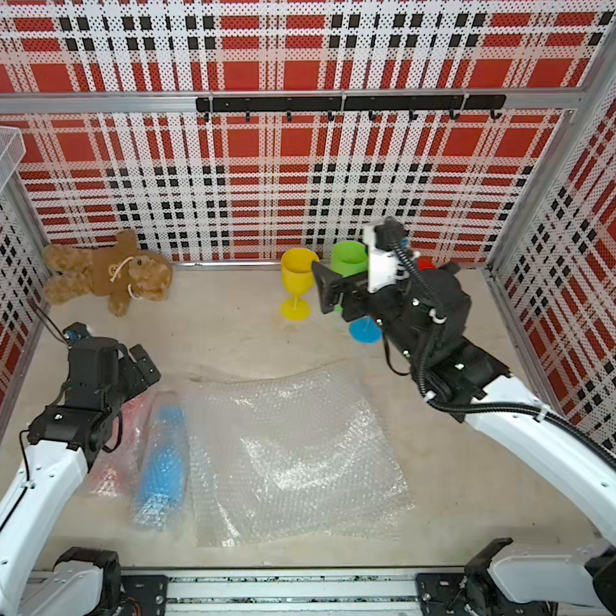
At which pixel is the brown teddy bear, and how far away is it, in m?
(121, 273), 1.115 m
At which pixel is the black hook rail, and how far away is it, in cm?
(371, 104), 90.1 cm
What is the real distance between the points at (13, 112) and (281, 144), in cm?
55.1
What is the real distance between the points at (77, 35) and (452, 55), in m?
0.69
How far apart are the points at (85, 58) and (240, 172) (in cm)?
38.2
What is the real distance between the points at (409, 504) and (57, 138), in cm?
99.8
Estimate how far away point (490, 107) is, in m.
0.90
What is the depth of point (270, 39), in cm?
84.2
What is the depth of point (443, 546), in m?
0.83
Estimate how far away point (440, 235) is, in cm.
122.3
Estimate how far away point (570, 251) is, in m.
0.99
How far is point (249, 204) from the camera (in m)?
1.15
